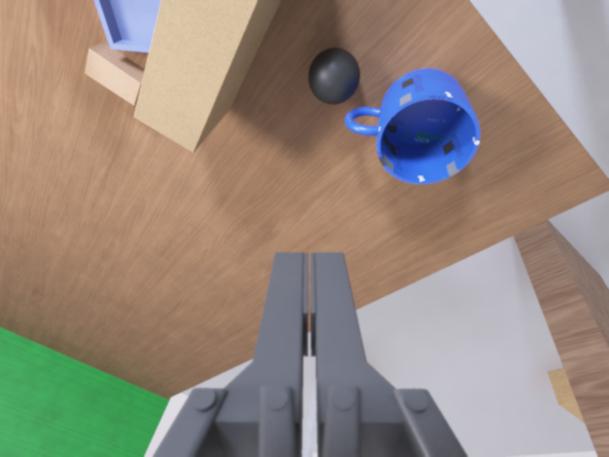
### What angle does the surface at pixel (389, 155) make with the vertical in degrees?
1 deg

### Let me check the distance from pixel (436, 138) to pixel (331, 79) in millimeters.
161mm

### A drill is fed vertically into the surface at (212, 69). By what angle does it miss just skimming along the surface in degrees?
90 deg

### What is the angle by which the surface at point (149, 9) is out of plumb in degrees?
90 deg

